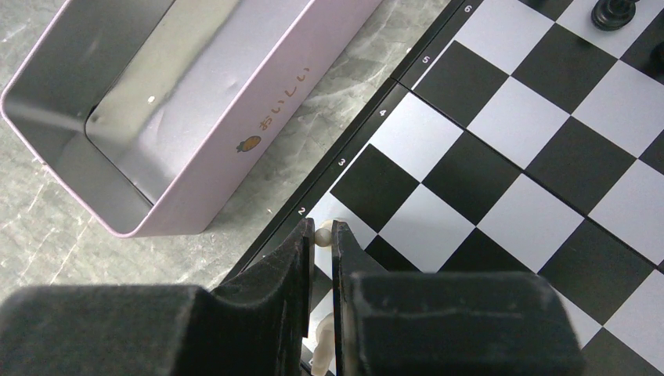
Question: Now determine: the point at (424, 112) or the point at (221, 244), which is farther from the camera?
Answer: The point at (221, 244).

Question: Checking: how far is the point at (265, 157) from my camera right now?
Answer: Approximately 197 millimeters.

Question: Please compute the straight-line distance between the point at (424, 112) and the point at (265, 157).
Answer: Approximately 92 millimeters.

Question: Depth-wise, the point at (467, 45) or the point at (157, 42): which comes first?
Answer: The point at (467, 45).

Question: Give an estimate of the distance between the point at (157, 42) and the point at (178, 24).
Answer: Approximately 18 millimeters.

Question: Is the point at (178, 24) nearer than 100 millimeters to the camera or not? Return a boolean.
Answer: False

